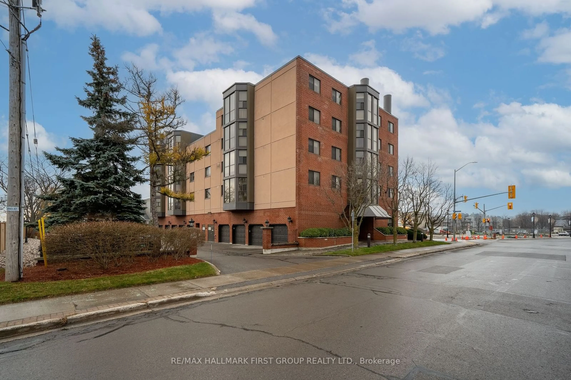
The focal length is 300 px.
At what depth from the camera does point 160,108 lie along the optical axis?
1839 centimetres

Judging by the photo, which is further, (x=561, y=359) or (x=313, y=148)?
(x=313, y=148)

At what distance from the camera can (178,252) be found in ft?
46.1

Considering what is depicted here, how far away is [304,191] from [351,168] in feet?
13.7

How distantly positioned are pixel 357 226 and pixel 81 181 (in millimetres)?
17702

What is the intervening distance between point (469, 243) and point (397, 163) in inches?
505

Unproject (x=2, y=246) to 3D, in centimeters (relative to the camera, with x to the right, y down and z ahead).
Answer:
(-1949, 390, 2081)

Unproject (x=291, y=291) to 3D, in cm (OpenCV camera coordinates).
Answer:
(19, 314, 933)

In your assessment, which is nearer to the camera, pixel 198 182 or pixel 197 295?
pixel 197 295

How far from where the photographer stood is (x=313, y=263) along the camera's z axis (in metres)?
15.5

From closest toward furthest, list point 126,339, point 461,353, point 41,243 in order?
point 461,353 → point 126,339 → point 41,243

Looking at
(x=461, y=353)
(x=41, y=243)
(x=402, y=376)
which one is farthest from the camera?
(x=41, y=243)

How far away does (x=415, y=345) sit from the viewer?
4941mm

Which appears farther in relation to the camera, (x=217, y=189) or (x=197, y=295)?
(x=217, y=189)

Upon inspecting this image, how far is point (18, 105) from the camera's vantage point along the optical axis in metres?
9.40

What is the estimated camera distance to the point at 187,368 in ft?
13.9

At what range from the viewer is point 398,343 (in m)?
5.03

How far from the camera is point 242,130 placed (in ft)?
97.2

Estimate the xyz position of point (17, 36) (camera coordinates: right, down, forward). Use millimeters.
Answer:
(-8481, -4876, 9586)

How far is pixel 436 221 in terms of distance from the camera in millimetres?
35688

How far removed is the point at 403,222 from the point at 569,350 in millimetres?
27087

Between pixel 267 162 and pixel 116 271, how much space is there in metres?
18.4

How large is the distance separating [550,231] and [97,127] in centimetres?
8763
